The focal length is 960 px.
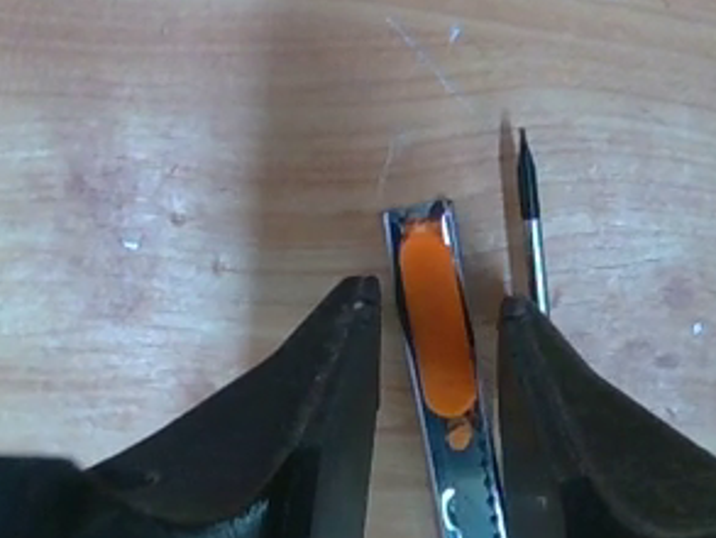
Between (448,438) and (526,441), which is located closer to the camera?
(526,441)

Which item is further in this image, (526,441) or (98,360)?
(98,360)

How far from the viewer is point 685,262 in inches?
6.00

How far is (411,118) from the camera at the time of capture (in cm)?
14.7

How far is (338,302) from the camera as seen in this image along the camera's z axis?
0.14 m

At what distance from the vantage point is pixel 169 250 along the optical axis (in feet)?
0.49

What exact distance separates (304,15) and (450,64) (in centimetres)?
2.3

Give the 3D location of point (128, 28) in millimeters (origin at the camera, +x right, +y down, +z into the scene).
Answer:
(-34, -36, 143)

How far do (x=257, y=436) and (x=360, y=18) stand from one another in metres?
0.08

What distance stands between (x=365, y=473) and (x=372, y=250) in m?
0.04

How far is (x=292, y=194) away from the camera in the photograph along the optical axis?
149mm

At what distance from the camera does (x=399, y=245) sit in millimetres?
149

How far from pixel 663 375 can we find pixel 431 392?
3.9cm

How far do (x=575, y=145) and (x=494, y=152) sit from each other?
1.3cm

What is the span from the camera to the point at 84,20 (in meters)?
0.14

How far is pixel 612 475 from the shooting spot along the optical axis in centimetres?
7.8

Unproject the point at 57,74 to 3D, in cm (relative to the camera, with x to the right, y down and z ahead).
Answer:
(-4.5, -2.9, 14.4)

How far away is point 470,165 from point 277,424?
69mm

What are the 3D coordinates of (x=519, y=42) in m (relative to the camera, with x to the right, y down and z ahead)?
(0.025, -0.035, 0.145)

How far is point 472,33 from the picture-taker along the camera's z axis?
144mm

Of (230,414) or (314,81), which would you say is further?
(314,81)
